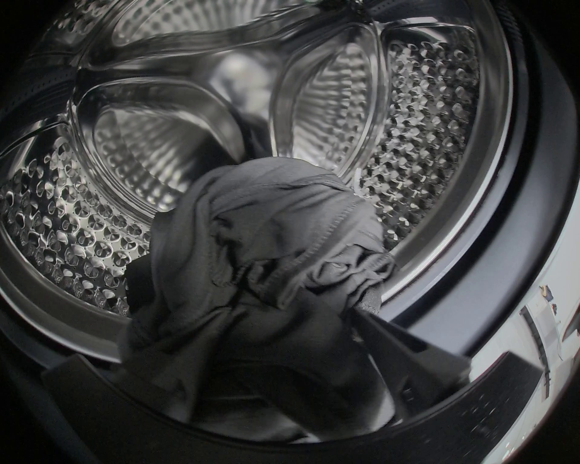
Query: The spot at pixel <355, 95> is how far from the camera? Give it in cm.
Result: 22.1 cm
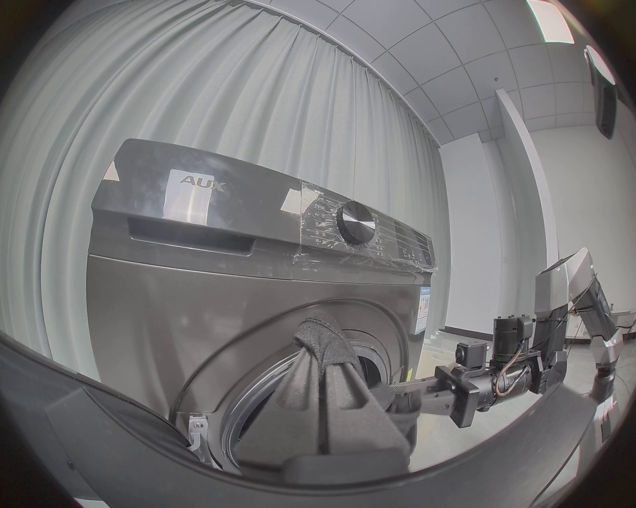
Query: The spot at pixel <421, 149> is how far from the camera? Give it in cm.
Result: 173.7 cm
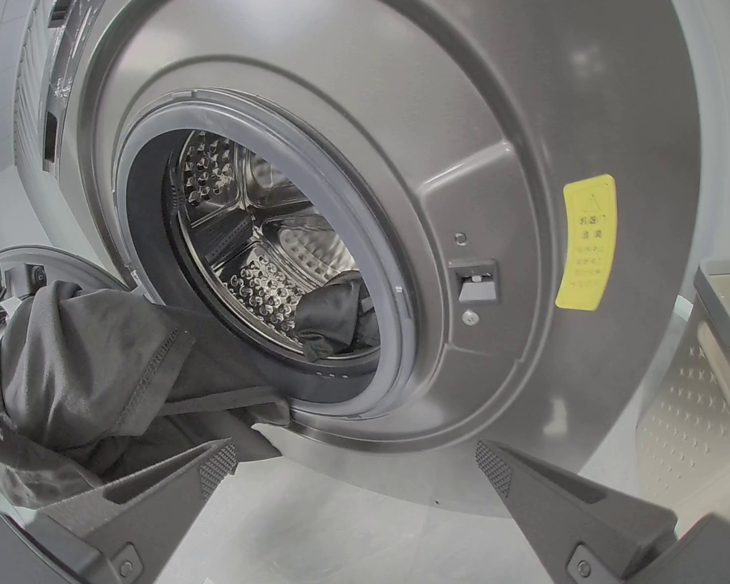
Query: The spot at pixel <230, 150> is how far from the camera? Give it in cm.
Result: 43.1 cm
